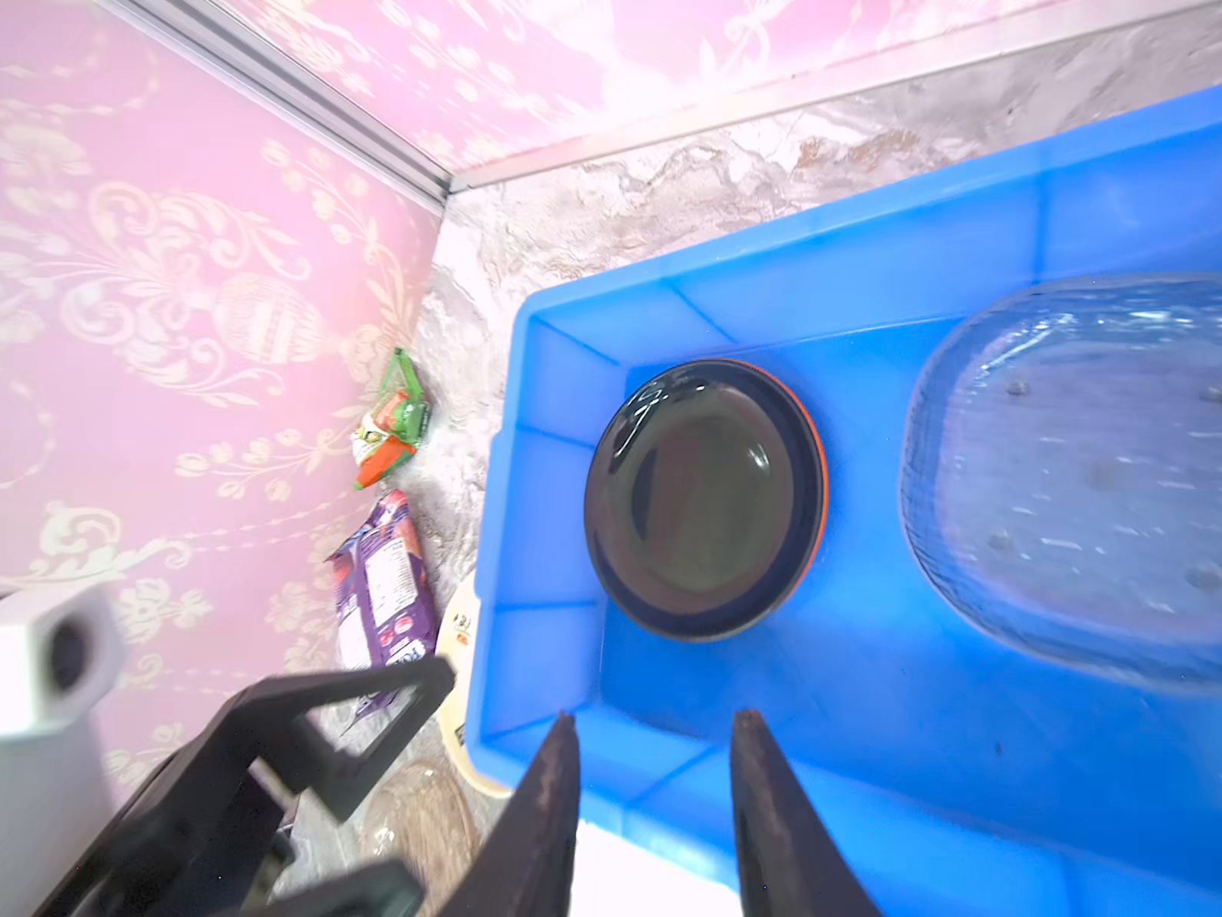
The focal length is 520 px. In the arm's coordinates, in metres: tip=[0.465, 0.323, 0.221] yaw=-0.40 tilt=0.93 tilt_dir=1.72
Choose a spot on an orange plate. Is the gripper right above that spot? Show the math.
Orange plate: at (816, 476)
Going straight down, the gripper lands at: (878, 657)
Error right in the picture ≈ -0.014 m
Error up in the picture ≈ 0.081 m
Picture right, in the arm's axes = (cos(yaw), sin(yaw)) = (cos(-0.40), sin(-0.40)) = (0.921, -0.389)
Picture up, in the arm's axes = (-sin(yaw), cos(yaw)) = (0.389, 0.921)
Move = error right × picture right + error up × picture up = -0.014 × (0.921, -0.389) + 0.081 × (0.389, 0.921) = (0.019, 0.080) m
Target = tip + move = (0.465, 0.323) + (0.019, 0.080) = (0.484, 0.403) m
Length of the move = √(0.019² + 0.080²) = 0.082 m
Lined up (within 0.02 m)? 0.082 ≥ 0.02, so no
